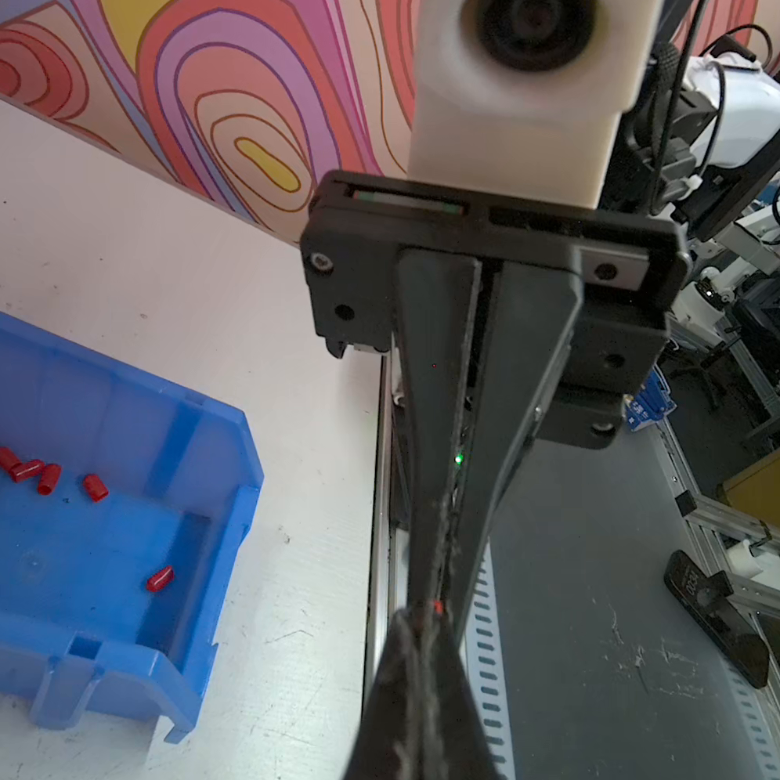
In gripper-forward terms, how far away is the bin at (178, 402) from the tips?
Around 8.7 inches forward.
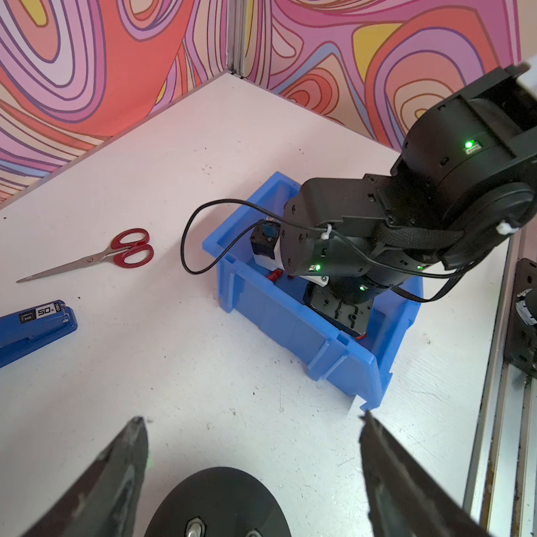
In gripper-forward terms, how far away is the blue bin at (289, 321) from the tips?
Around 7.9 inches forward.
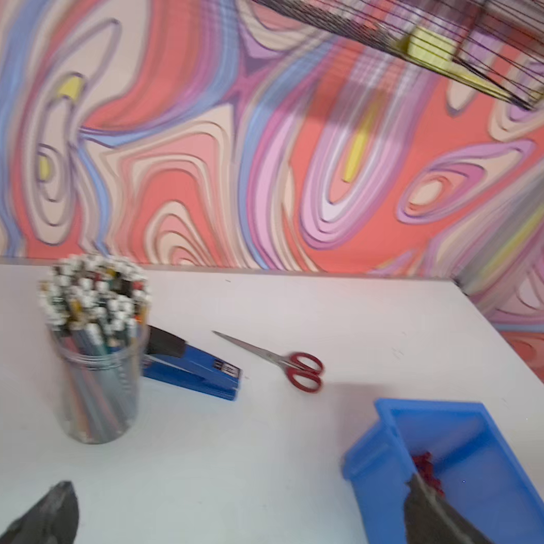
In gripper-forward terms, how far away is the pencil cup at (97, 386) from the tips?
Around 7.4 inches forward.
